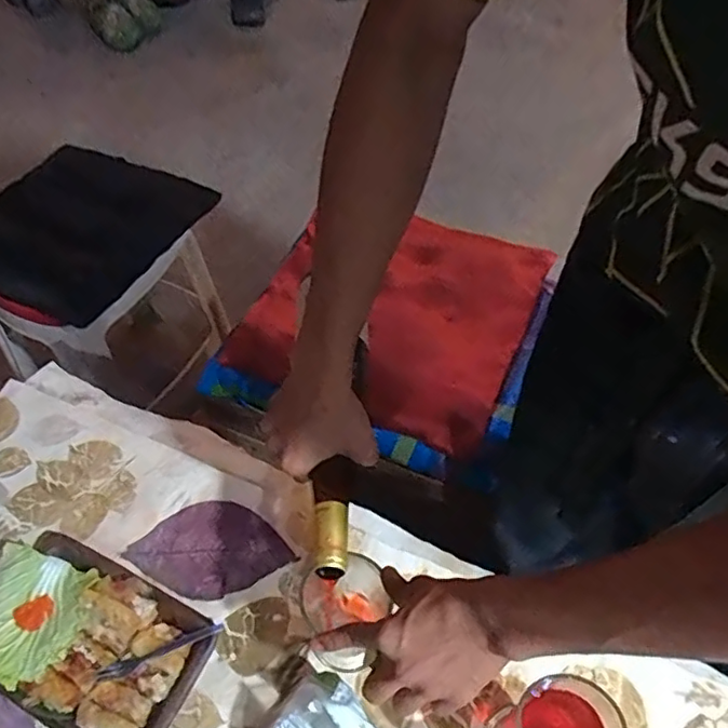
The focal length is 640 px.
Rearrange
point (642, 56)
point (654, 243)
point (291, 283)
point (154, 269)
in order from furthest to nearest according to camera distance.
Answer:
point (154, 269) > point (291, 283) > point (654, 243) > point (642, 56)

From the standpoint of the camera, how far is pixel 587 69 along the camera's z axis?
179.6 cm

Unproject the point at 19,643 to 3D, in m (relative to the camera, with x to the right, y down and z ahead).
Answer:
(-0.335, 0.271, 0.555)

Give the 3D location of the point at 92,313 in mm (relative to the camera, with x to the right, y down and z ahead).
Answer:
(-404, -73, 920)

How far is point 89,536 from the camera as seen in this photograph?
2.137 ft

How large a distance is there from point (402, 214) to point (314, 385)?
0.139 meters

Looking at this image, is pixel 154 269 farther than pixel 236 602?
Yes

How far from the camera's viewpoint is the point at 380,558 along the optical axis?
660 millimetres

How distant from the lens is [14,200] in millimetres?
1046

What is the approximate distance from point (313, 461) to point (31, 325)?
64.5cm

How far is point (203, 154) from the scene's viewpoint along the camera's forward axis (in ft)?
6.830

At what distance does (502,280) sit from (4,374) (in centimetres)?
110.9

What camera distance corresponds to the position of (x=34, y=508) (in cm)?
66.5

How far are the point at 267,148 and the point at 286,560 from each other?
1739mm

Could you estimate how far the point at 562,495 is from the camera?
589 mm

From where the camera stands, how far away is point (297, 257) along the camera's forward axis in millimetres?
964

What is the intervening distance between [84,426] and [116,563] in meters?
0.202

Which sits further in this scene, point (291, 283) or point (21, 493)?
point (291, 283)

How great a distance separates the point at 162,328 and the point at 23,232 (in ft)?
1.654

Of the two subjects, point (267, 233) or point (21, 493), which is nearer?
point (21, 493)

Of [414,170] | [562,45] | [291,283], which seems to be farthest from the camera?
[562,45]

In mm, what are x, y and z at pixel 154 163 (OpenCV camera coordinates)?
(-658, -614, 2019)

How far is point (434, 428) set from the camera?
80.6 centimetres
